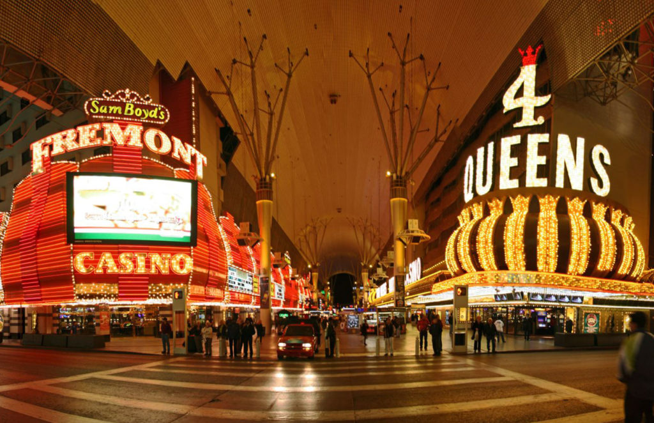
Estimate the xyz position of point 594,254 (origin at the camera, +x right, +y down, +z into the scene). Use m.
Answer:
(14.88, 2.40, 32.75)

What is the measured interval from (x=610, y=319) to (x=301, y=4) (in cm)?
2869

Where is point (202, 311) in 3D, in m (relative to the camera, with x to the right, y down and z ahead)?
(-9.76, 7.85, 46.22)

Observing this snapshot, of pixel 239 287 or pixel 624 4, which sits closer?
pixel 624 4

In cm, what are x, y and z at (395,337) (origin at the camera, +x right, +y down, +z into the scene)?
(455, 836, 3897)

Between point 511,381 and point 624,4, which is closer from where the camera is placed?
point 511,381

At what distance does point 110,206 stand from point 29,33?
34.6ft

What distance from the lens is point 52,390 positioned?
557 inches

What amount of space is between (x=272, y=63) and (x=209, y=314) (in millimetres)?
20976

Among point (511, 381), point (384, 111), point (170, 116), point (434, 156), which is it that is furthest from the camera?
point (434, 156)

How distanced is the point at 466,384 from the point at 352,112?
47.6 meters

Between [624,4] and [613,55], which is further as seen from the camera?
[613,55]

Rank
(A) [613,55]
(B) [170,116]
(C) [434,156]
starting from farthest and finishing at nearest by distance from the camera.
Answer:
(C) [434,156] → (B) [170,116] → (A) [613,55]

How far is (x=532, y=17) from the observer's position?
32500 mm

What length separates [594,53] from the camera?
28.2m

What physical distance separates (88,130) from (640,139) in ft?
113

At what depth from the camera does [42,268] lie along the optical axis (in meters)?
35.2

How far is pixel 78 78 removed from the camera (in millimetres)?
34375

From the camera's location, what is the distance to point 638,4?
2364cm

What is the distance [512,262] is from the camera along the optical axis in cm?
3300

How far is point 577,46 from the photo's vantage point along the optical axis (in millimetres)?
29547

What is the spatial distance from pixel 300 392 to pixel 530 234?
22.3 meters

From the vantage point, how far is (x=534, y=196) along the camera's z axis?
33781mm
